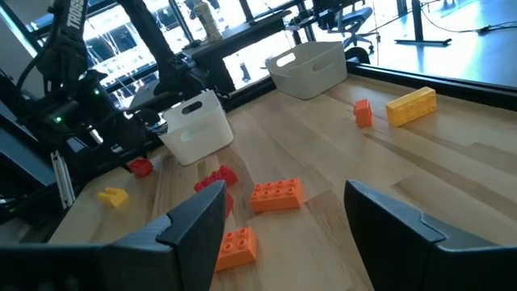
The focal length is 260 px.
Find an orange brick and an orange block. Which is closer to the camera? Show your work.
Orange brick: at (361, 107), depth ≈ 40.3 cm
Orange block: at (237, 251), depth ≈ 27.1 cm
Comparison: 27.1 < 40.3
Answer: orange block
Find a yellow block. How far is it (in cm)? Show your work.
Position in the image: (415, 104)
Opposite edges: (406, 94), (416, 117)
Apparent size = √((416 − 406)² + (117 − 94)²) = 25 px
Physical size ≈ 3.6 cm
Distance = focal length × physical size / apparent size = 260 × 3.6 / 25 = 37.4 cm
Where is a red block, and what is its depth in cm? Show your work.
Position in the image: (140, 166)
Opposite edges: (134, 160), (148, 174)
Apparent size = √((148 − 134)² + (174 − 160)²) = 20 px
Physical size ≈ 4.2 cm
Distance = focal length × physical size / apparent size = 260 × 4.2 / 20 = 54.6 cm
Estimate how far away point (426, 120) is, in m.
0.364
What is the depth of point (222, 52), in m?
1.157
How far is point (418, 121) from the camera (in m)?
0.368
